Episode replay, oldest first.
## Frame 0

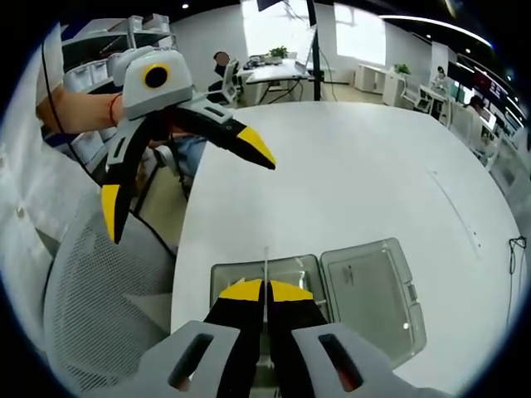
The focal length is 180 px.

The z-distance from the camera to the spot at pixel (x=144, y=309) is 16 cm.
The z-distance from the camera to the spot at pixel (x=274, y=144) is 40 cm.
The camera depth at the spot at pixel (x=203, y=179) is 34 cm.
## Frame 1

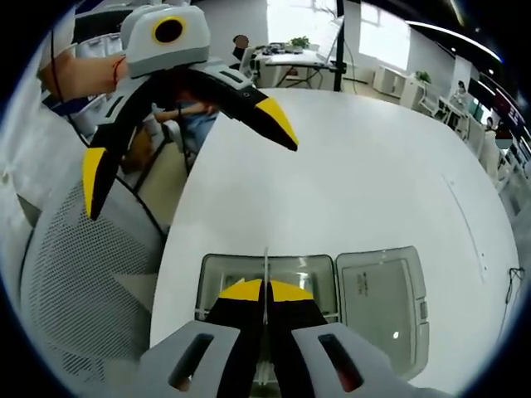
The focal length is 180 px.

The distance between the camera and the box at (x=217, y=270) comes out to 14 cm.
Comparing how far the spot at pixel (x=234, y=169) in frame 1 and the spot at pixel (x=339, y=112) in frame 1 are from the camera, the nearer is the spot at pixel (x=234, y=169) in frame 1.
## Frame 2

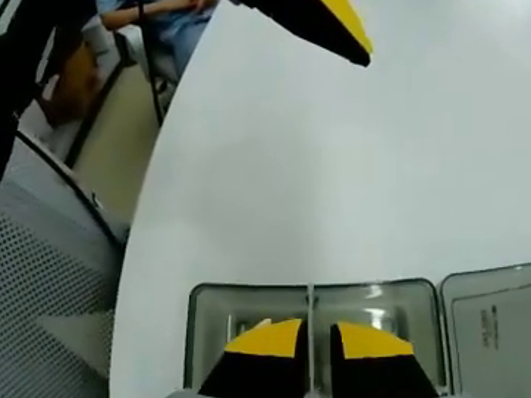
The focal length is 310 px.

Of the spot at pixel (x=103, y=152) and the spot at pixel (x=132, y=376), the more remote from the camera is the spot at pixel (x=103, y=152).
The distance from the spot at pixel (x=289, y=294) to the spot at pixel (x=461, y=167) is 16 cm.
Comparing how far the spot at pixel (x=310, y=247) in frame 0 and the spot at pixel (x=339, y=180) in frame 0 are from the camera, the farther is the spot at pixel (x=339, y=180) in frame 0.
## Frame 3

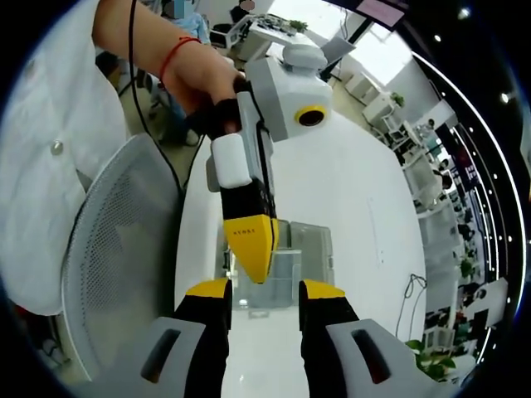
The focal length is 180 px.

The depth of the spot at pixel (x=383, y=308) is 40 cm.
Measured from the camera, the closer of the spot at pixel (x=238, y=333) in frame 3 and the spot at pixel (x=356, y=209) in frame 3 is the spot at pixel (x=238, y=333) in frame 3.
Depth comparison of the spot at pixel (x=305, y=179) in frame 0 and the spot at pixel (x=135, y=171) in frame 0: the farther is the spot at pixel (x=305, y=179) in frame 0.
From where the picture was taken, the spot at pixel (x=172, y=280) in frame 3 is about 25 cm away.
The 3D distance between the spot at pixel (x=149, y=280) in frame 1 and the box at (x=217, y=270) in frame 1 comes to 12 cm.
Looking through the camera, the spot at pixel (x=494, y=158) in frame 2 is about 20 cm away.
